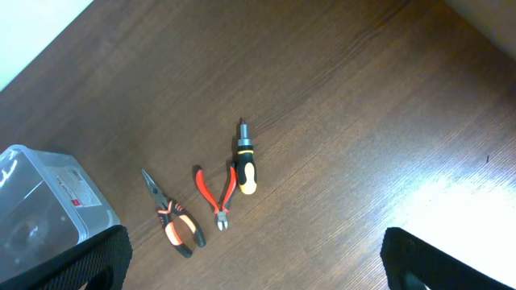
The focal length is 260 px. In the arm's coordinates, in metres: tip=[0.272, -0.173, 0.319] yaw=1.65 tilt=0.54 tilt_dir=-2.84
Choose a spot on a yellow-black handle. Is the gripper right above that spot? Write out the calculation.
Yellow-black handle: pixel (246, 166)
Where the gripper would land: (283, 186)
Offset right in the image ≈ -0.056 m
Offset up in the image ≈ 0.033 m
Image right, in the arm's axes = (cos(yaw), sin(yaw)) = (cos(1.65), sin(1.65)) = (-0.079, 0.997)
Image up, in the arm's axes = (-sin(yaw), cos(yaw)) = (-0.997, -0.079)
Move = offset right × image right + offset up × image up = -0.056 × (-0.079, 0.997) + 0.033 × (-0.997, -0.079) = (-0.028, -0.058) m
Goal = tip + move = (0.272, -0.173) + (-0.028, -0.058) = (0.244, -0.231) m
Length of the move = √((-0.028)² + (-0.058)²) = 0.064 m
Lined up (within 0.02 m)? 0.064 ≥ 0.02, so no
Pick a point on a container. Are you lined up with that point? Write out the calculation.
Container: pixel (74, 217)
Where the gripper would land: (283, 186)
Offset right in the image ≈ -0.288 m
Offset up in the image ≈ -0.042 m
Image right, in the arm's axes = (cos(yaw), sin(yaw)) = (cos(1.65), sin(1.65)) = (-0.079, 0.997)
Image up, in the arm's axes = (-sin(yaw), cos(yaw)) = (-0.997, -0.079)
Move = offset right × image right + offset up × image up = -0.288 × (-0.079, 0.997) + (-0.042) × (-0.997, -0.079) = (0.065, -0.284) m
Goal = tip + move = (0.272, -0.173) + (0.065, -0.284) = (0.337, -0.457) m
Length of the move = √(0.065² + (-0.284)²) = 0.291 m
Lined up (within 0.02 m)? 0.291 ≥ 0.02, so no
